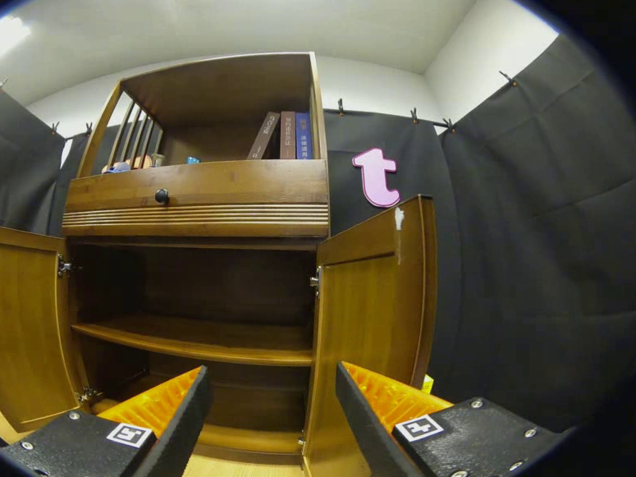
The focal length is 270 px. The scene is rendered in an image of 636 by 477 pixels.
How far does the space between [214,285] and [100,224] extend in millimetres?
441

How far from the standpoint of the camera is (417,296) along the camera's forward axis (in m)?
0.144

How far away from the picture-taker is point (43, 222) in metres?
0.719

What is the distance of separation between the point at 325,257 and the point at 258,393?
0.666 meters

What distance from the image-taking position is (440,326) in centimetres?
92.0

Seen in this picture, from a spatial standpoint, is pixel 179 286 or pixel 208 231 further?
pixel 179 286

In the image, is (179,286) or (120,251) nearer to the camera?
(120,251)

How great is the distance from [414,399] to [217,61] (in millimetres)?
867

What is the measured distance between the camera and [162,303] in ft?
2.346

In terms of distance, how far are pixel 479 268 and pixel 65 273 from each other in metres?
1.310

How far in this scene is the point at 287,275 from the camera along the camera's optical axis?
2.569 feet

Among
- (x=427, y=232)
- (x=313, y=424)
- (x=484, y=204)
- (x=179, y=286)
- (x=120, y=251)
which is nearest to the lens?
(x=427, y=232)

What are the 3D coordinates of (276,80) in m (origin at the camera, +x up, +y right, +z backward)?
(0.553, -0.101, -0.663)

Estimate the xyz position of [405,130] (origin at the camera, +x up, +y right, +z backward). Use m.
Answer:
(0.586, 0.450, -1.138)

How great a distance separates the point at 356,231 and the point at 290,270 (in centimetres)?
56.3

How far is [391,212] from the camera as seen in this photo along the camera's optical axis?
181mm

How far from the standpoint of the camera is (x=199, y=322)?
0.644 meters

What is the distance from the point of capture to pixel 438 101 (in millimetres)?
1906

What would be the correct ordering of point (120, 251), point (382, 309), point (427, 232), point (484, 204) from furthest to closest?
point (484, 204) > point (120, 251) > point (382, 309) > point (427, 232)

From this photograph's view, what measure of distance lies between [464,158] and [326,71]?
5.257 ft

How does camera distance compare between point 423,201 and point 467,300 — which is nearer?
point 423,201

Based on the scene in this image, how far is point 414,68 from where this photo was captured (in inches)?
80.61

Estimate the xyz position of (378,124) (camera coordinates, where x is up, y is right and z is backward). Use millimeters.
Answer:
(611, 312, -1128)
